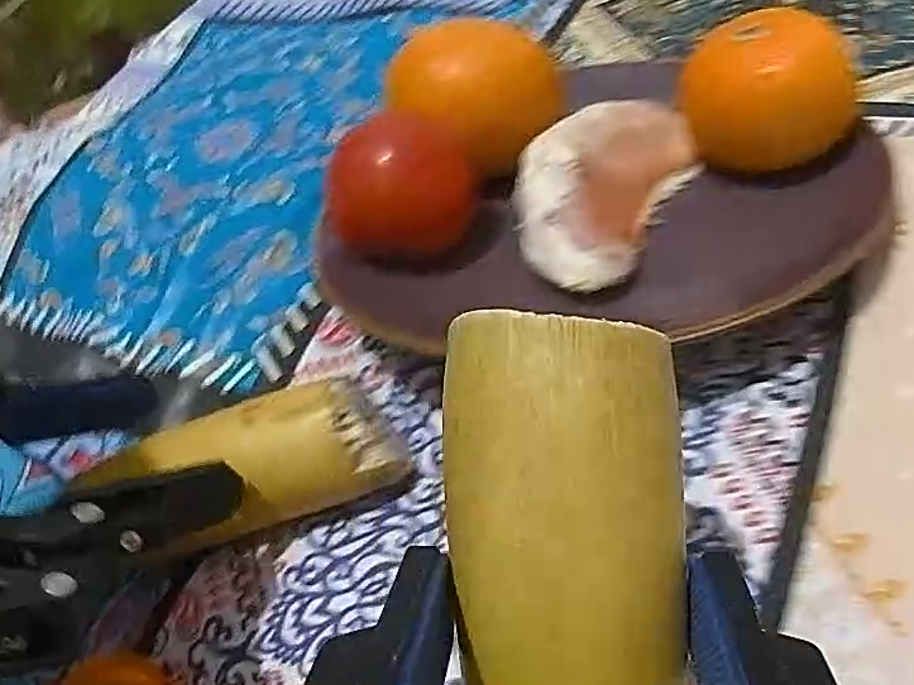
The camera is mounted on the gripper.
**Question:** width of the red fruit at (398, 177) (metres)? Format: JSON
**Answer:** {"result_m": 0.049}

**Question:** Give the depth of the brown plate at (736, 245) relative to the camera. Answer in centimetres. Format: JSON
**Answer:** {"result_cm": 23.2}

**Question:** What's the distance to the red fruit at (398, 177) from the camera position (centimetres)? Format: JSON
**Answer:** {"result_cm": 22.9}

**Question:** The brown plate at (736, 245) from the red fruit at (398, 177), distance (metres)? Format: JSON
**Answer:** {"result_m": 0.105}

